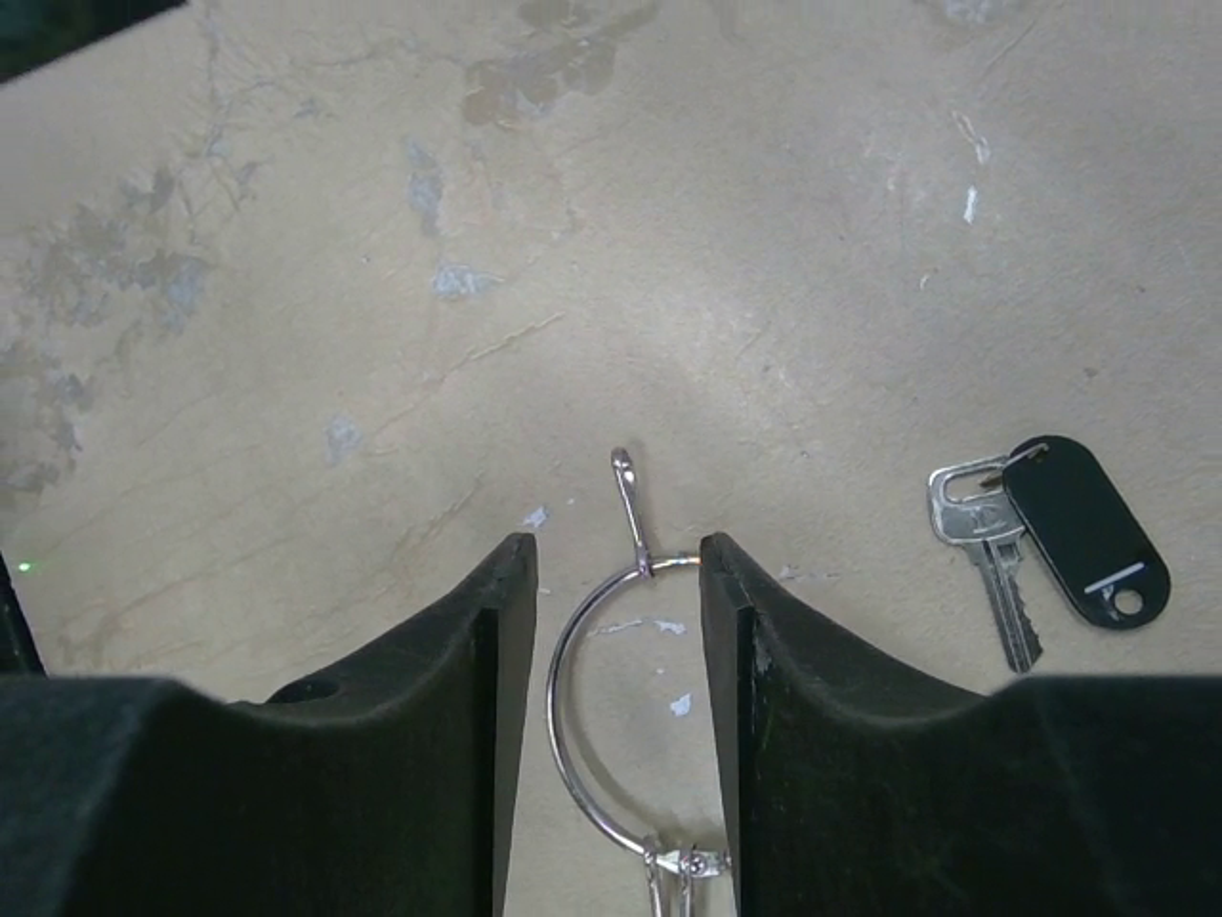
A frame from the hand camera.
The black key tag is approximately 0.022 m in width.
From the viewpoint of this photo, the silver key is 0.188 m away.
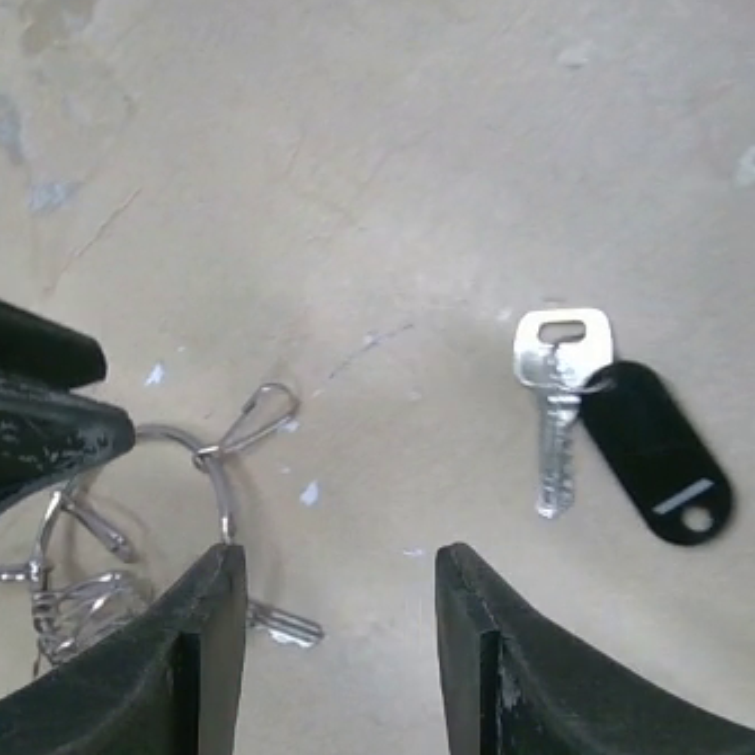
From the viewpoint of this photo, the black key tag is 0.216 m away.
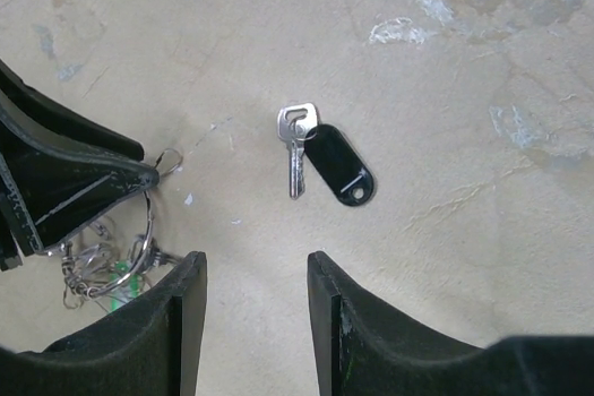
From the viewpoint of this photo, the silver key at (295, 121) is 0.251 m away.
